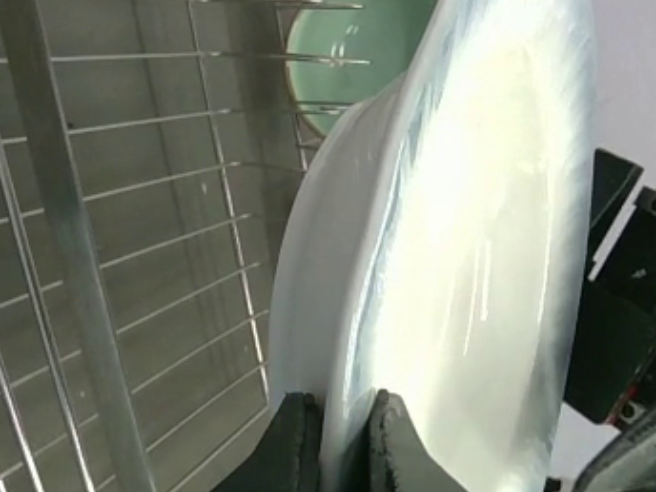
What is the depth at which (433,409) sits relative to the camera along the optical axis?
230mm

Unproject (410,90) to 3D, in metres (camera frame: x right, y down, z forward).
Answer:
(0.014, -0.025, 0.125)

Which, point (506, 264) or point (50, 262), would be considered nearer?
point (506, 264)

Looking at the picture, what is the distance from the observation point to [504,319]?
256mm

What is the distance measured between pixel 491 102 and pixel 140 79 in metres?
0.245

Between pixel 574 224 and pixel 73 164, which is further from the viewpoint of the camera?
pixel 574 224

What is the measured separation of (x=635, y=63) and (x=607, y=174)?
63.3cm

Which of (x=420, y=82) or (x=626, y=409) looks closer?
(x=420, y=82)

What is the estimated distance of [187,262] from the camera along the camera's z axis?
431mm

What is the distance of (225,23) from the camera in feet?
1.616

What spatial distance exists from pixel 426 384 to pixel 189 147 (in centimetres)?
26.3

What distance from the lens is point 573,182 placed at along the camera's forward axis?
10.24 inches

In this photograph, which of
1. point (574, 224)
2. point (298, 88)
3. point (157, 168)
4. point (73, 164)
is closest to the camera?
point (73, 164)

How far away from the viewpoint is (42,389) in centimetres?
32.5

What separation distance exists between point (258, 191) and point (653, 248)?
0.281 m

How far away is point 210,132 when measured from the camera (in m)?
0.465

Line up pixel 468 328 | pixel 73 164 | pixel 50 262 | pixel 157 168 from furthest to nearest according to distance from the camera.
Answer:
1. pixel 157 168
2. pixel 50 262
3. pixel 468 328
4. pixel 73 164

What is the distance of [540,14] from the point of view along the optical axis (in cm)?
20.2

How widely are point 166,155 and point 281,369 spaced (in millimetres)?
292

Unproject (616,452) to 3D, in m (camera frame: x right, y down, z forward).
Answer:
(0.090, 0.064, 0.224)

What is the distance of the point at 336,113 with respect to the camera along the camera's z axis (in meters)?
0.511

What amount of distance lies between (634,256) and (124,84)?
0.263 meters

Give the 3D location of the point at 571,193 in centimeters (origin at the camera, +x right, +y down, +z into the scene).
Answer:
(8.5, -1.8, 26.2)
